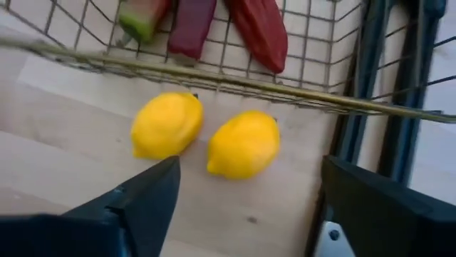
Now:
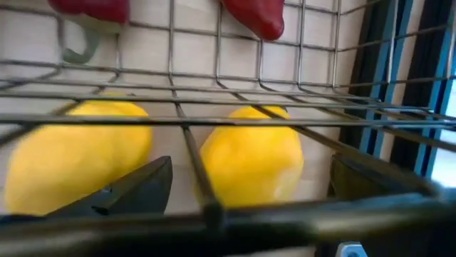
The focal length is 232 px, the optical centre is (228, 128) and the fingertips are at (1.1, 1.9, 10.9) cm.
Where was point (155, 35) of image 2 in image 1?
[211, 68]
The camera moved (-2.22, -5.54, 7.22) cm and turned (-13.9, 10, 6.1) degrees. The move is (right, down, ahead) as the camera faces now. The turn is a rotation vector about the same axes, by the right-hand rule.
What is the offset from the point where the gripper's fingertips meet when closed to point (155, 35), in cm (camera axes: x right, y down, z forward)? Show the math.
Same point in image 1: (211, 68)
Lens distortion: small
With the camera's turn undone = (211, 68) rotated by (13.9, -10, -6.1) degrees = (155, 4)
Shift in y = 4 - 35 = -31 px
Pixels from centre = 4 - 128 = -124 px
Depth = (focal length × move down - pixels from centre × move ahead) / shift = (232 × (-5.54) - (-124) × 7.22) / (-31) = (-1285.28 - (-895.28)) / (-31) = -390 / (-31) = 12.6 cm
Right of the camera = (x - centre x) × depth / focal length = (155 - 228) × 12.6 / 232 = -4.0 cm
Down from the camera = (y - centre y) × depth / focal length = (35 - 128) × 12.6 / 232 = -5.1 cm
Offset = (right, down, depth) - fingertips = (-4.0, -5.1, 12.6) - (1.1, 1.9, 10.9) = (-5.1, -7.0, 1.7) cm
Is that point where the fingertips would close? no
